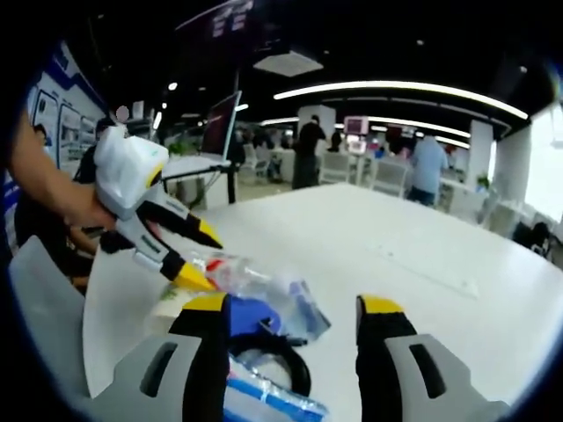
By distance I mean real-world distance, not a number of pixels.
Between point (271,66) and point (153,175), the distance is 366cm.
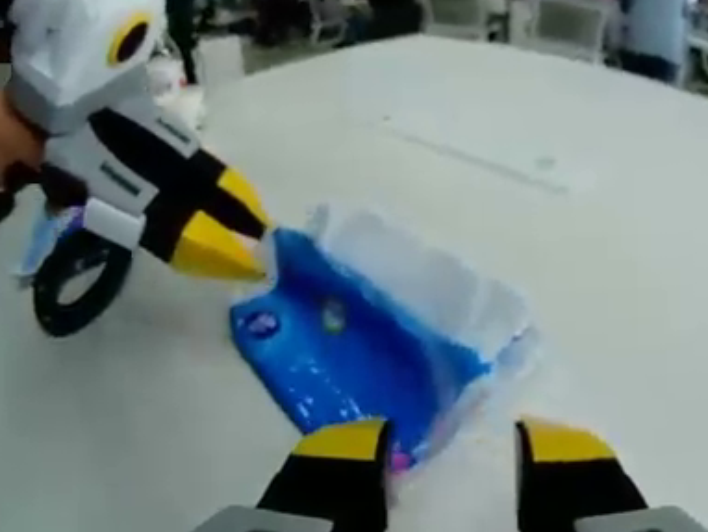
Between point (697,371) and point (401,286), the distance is 16cm.
